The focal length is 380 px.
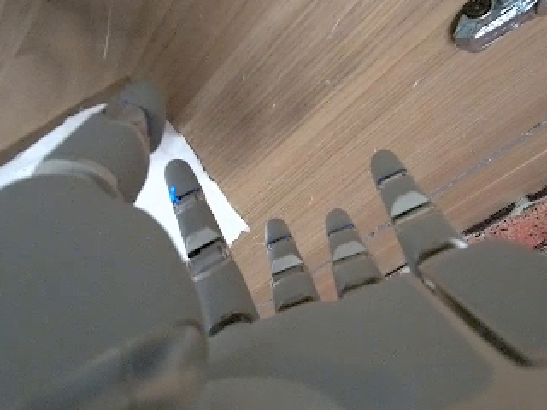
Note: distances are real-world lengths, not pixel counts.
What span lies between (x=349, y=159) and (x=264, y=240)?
0.116 m

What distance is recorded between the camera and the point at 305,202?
0.345 m

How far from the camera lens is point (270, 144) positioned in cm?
25.2

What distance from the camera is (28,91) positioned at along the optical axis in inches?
5.97

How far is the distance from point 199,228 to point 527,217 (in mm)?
657

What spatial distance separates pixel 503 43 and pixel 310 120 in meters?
0.136

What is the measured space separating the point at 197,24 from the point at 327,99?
0.330 feet

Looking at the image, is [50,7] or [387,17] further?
[387,17]

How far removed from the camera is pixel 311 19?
0.184 m

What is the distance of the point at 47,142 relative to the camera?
0.174 meters

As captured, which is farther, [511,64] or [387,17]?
[511,64]

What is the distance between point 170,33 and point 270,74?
60 millimetres

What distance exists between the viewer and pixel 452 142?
364mm

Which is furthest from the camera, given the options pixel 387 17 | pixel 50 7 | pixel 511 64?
pixel 511 64

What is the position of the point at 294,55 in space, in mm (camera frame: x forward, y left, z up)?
(197, -10, 70)

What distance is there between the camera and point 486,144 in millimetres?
400

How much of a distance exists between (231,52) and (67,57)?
0.232ft

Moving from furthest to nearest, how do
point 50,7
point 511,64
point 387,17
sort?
point 511,64, point 387,17, point 50,7

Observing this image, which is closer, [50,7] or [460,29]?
[50,7]

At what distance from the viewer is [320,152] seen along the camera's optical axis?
284mm

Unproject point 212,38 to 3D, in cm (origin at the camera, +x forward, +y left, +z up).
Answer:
(16.9, 2.8, 6.8)

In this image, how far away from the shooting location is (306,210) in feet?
1.178

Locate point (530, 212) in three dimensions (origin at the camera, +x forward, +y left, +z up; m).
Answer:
(0.639, -0.403, -0.012)
